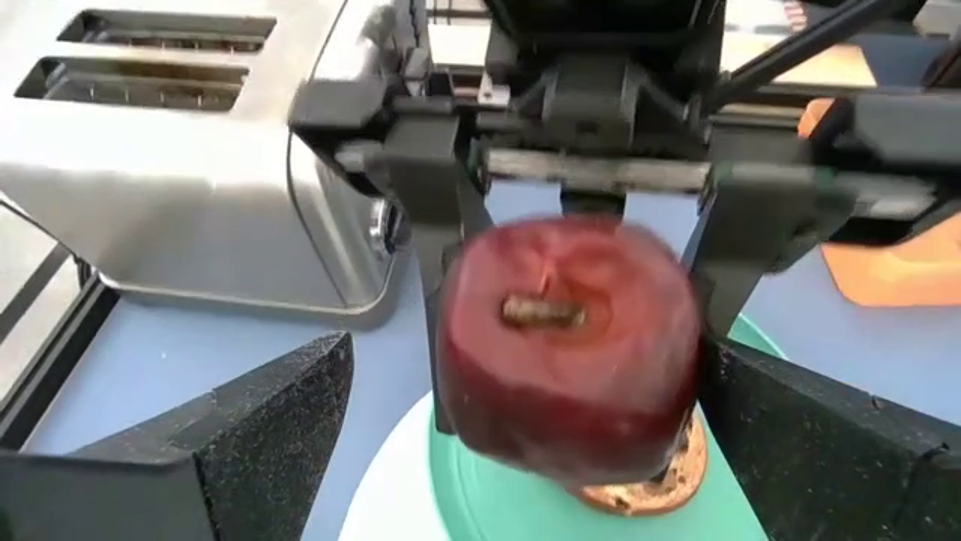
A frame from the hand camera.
Input: whats the distance gripper tips -> the dark-red fruit
Output: ~0.6 inches
